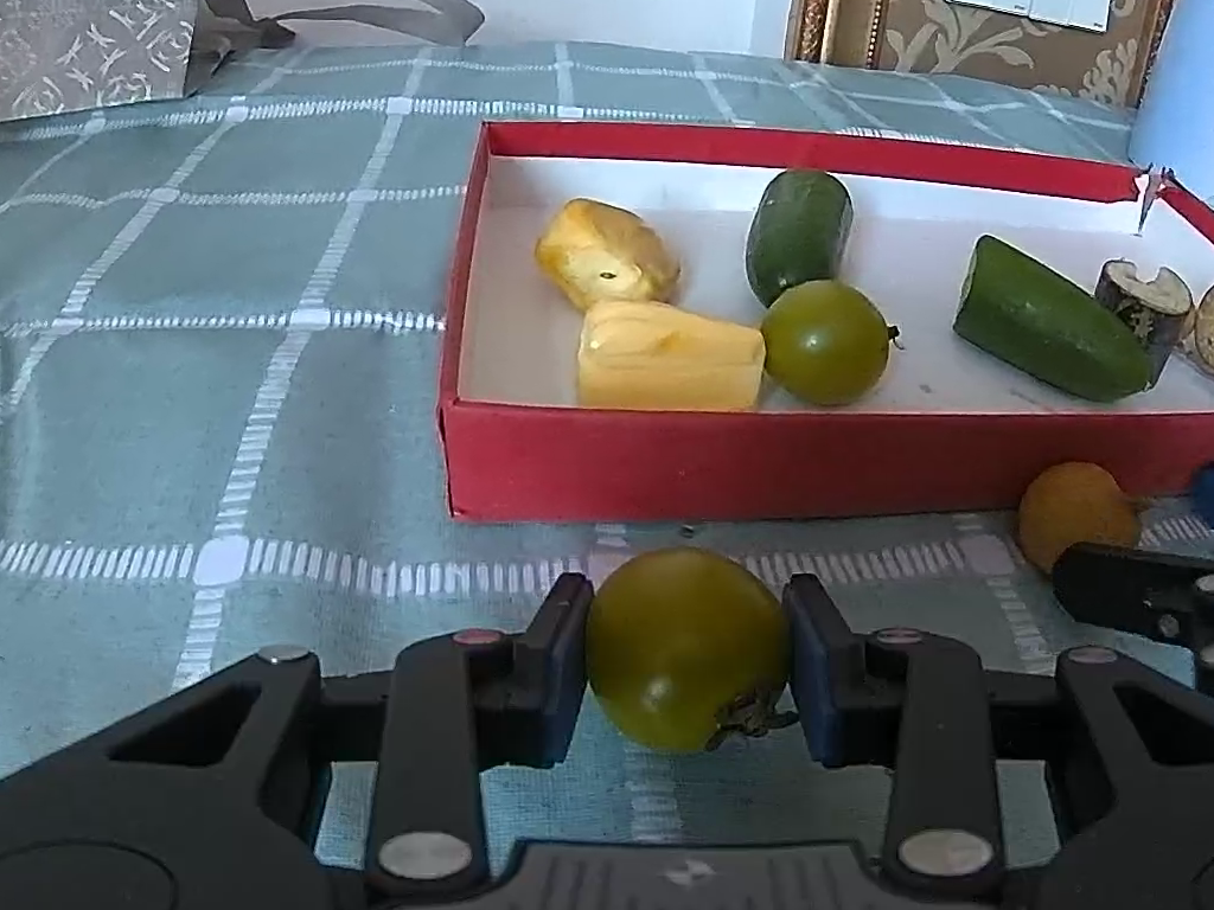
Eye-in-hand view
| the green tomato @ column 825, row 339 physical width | 4 centimeters |
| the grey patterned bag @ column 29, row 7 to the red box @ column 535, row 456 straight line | 44 centimeters |
